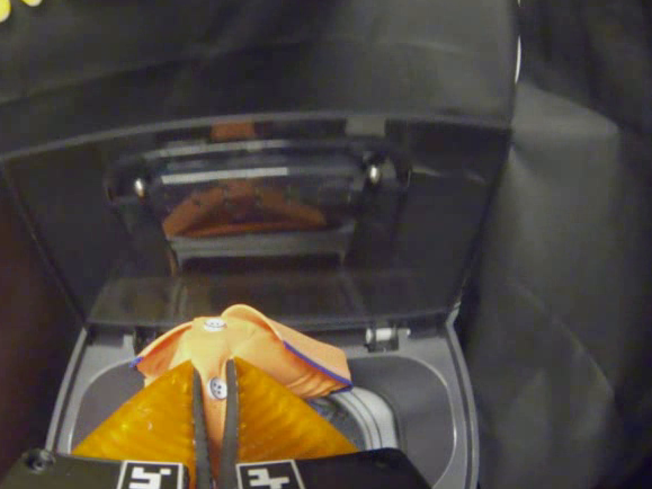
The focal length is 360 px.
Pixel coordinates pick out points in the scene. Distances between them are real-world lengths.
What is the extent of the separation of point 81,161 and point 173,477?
0.783 feet

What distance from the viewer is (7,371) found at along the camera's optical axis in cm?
21.1

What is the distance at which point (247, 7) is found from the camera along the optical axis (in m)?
0.448

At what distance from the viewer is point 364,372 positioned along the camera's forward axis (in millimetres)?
362

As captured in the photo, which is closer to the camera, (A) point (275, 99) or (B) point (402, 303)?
(B) point (402, 303)

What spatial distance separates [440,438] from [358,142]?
32.6 cm

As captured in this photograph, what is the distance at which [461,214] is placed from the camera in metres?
0.303

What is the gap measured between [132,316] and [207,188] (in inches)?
7.82

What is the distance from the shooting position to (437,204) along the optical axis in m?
0.290

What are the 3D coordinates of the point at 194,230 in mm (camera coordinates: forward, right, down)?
(268, -101, -12)

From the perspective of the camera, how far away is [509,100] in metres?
0.570

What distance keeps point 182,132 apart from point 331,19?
462 millimetres

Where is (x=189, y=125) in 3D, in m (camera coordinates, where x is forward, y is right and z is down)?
(0.209, -0.084, -0.088)

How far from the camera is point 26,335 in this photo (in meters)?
0.247

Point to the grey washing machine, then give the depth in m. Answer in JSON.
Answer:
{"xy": [455, 417], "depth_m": 0.309}

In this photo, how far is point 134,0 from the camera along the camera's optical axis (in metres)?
0.374

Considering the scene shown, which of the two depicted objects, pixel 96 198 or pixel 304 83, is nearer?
pixel 96 198

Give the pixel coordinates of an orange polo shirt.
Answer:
[241,346]
